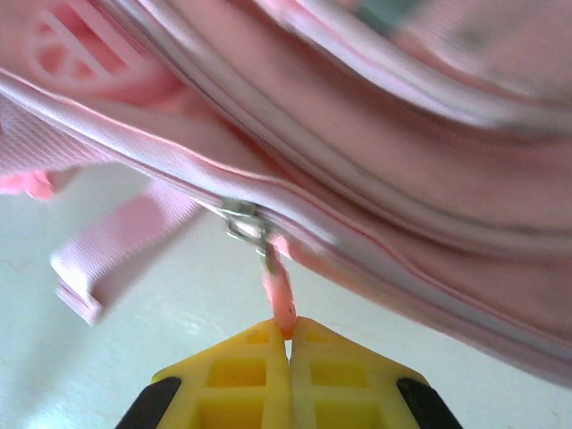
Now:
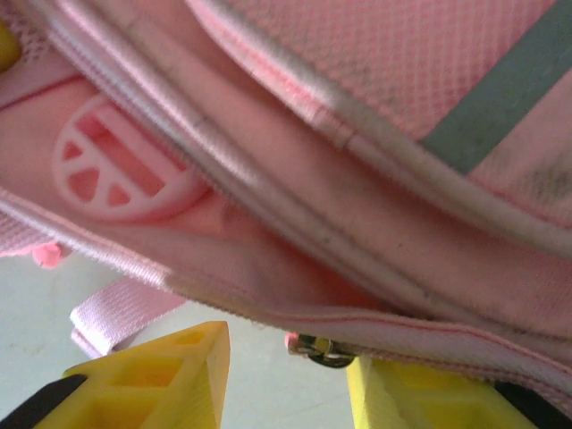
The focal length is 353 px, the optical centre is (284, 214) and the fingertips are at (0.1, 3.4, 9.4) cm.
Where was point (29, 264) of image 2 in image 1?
[23, 200]
